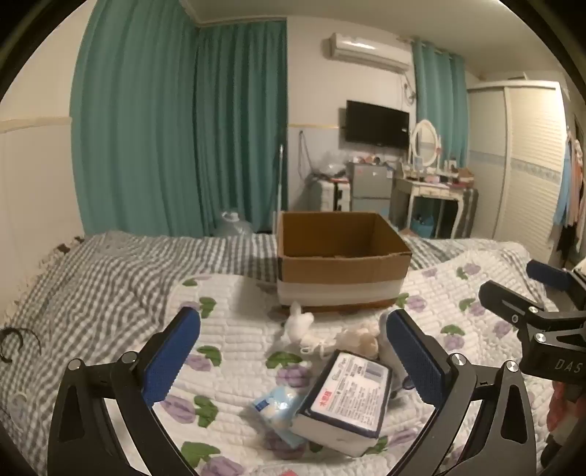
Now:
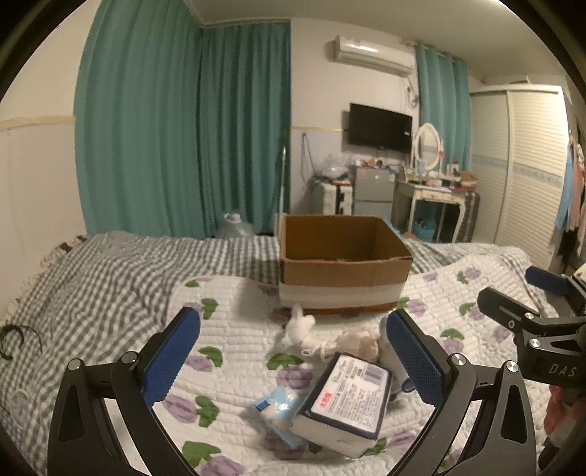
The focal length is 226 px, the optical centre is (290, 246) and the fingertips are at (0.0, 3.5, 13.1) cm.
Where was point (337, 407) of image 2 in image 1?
[337, 406]
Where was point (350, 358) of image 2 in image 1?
[350, 356]
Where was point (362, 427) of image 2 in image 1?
[363, 425]
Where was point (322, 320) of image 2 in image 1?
[320, 317]
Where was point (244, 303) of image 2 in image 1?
[242, 302]
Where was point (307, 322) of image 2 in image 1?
[306, 320]
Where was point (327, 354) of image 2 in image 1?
[327, 352]
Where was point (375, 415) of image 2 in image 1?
[375, 413]
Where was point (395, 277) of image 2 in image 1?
[394, 273]
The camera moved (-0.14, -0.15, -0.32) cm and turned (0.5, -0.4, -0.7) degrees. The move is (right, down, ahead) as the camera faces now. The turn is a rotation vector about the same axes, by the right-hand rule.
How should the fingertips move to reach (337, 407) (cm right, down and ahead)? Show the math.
Match in image 1: (337, 406)
Lens distortion: too large to triangulate
Depth by eye ≈ 16.5 cm
Right of the camera ≈ 4.3 cm
Down from the camera ≈ 14.7 cm
From the fingertips = (right, down, depth) − fingertips = (4.3, 14.7, 16.5) − (0.0, 3.5, 13.1) = (4.3, 11.2, 3.4) cm
Is that point where the fingertips would close? no
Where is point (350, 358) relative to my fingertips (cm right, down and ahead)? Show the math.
Match in image 1: (350, 356)
Lens distortion: too large to triangulate
Depth by eye ≈ 23.3 cm
Right of the camera ≈ 7.0 cm
Down from the camera ≈ 13.0 cm
From the fingertips = (right, down, depth) − fingertips = (7.0, 13.0, 23.3) − (0.0, 3.5, 13.1) = (7.0, 9.5, 10.2) cm
Is that point where the fingertips would close? no
